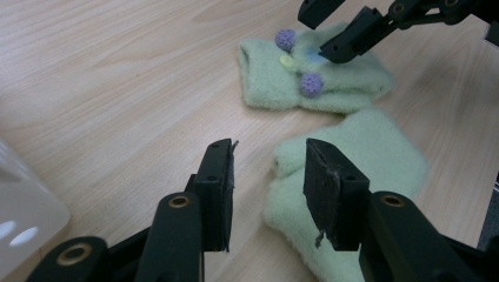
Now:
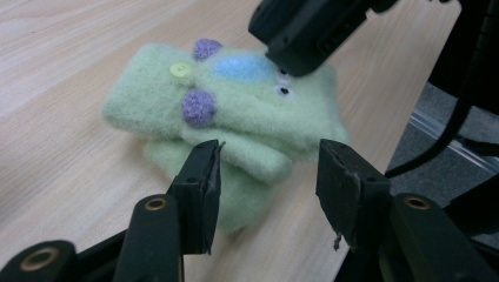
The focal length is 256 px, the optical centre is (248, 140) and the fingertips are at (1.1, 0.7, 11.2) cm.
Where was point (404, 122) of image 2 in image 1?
[490, 184]
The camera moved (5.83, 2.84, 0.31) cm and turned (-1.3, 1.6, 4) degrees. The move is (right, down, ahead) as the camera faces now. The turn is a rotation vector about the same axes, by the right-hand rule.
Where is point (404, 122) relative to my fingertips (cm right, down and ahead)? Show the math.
Same point in image 1: (490, 184)
Lens distortion: small
With the camera's turn undone = (490, 184) rotated by (1.3, -1.6, -4) degrees = (478, 161)
Shift in x = 478 - 404 = 74 px
Pixels from centre = 478 - 248 = 230 px
Depth = (focal length * move right - pixels from centre * move ahead) / shift = (256 * 5.83 - 230 * 0.31) / 74 = (1492.48 - 71.3) / 74 = 1421.18 / 74 = 19.2 cm
Right of the camera = (x - centre x) * depth / focal length = (404 - 248) * 19.2 / 256 = 11.7 cm
Down from the camera = (y - centre y) * depth / focal length = (122 - 140) * 19.2 / 256 = -1.3 cm
From the fingertips = (right, down, depth) - fingertips = (11.7, -1.3, 19.2) - (1.1, 0.7, 11.2) = (10.6, -2.0, 8.0) cm
Is that point where the fingertips would close? no
